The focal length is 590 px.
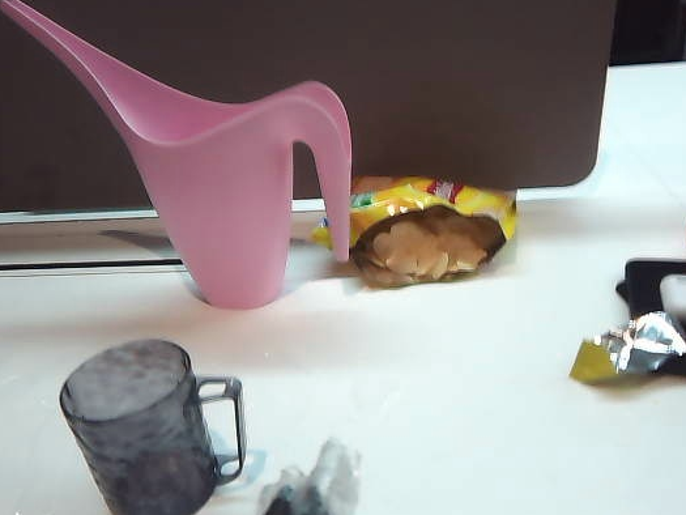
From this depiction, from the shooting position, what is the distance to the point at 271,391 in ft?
1.607

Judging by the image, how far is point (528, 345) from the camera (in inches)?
19.99

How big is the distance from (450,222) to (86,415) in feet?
1.362

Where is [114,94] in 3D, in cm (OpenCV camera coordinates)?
(-20.8, -14.8, 55.2)

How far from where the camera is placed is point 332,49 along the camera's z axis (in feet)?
2.214

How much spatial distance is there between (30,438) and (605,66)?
0.663 metres

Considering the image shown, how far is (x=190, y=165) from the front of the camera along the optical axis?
509mm

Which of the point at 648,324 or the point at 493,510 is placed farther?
the point at 648,324

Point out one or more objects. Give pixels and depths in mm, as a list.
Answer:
- cup (145, 433): 339 mm
- pink watering can (224, 178): 515 mm

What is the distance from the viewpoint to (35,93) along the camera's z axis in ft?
2.506

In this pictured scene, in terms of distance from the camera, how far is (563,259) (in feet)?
2.073

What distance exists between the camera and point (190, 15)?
2.249 feet

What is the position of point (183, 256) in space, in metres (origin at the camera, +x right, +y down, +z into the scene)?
(-0.158, -0.001, 0.592)

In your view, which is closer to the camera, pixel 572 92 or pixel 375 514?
pixel 375 514

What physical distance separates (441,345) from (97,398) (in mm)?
283

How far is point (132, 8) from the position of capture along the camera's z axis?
27.30 inches

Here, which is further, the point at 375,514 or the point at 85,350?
the point at 85,350

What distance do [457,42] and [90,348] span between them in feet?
1.624
